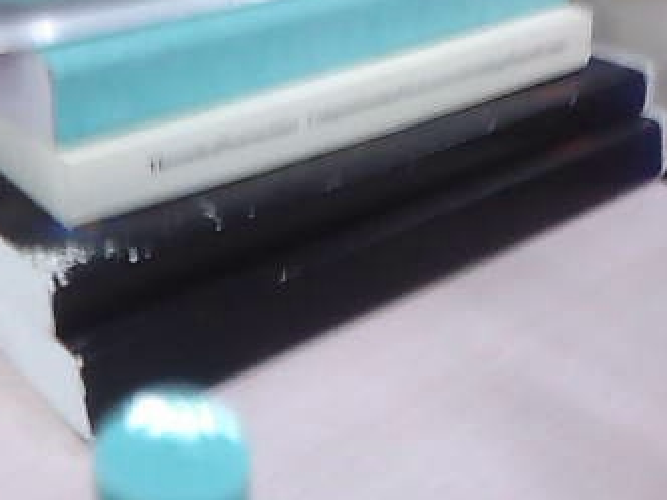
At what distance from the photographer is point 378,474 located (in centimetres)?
24.8

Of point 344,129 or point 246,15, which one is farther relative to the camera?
point 344,129

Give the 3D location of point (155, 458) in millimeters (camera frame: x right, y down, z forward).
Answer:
(-16, 19, 84)

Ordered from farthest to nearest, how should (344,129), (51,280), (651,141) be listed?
(651,141)
(344,129)
(51,280)

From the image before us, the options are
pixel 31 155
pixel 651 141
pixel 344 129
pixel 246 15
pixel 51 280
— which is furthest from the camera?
pixel 651 141

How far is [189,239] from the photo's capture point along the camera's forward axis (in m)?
0.267

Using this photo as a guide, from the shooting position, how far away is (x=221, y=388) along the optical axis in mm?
277

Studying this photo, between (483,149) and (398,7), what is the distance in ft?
0.204

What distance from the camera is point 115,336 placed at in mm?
250

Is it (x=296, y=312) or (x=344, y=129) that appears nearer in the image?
(x=296, y=312)

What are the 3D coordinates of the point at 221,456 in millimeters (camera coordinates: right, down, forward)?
(-10, 19, 85)

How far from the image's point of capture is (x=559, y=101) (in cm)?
37.1

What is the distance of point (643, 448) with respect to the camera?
263 millimetres

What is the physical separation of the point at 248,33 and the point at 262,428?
0.405 feet

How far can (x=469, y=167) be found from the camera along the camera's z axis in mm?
347

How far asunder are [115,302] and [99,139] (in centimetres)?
4.8

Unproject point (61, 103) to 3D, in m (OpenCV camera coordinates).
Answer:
(-0.075, -0.041, 0.249)

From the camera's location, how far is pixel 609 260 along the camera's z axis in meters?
0.355

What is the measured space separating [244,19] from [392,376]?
4.83 inches

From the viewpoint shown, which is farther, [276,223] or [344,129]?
[344,129]

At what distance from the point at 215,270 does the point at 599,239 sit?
169mm

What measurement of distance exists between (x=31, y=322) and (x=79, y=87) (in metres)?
0.068

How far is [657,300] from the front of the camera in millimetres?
331
